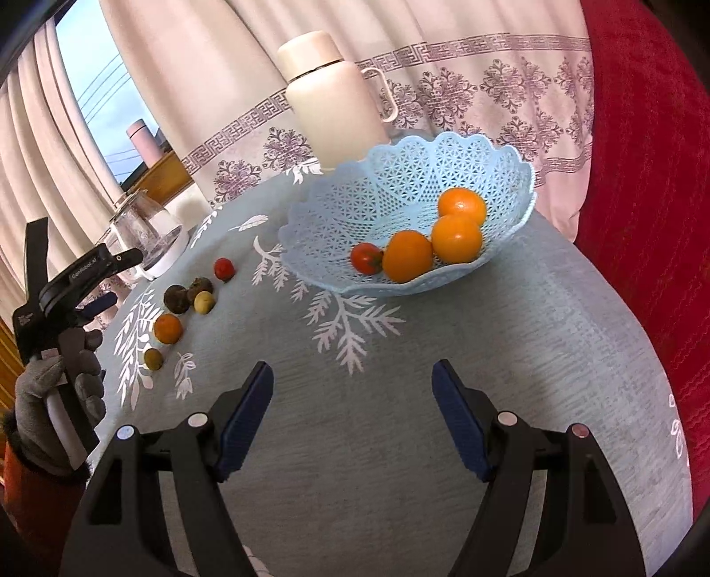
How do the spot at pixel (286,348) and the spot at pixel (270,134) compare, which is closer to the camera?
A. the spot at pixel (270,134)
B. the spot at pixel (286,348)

B

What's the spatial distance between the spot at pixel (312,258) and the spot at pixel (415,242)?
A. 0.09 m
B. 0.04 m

A

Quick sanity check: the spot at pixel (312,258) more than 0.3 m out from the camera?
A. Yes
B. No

B

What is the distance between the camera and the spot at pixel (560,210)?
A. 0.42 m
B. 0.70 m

B

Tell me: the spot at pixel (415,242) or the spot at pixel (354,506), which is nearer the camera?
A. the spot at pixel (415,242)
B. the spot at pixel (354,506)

B

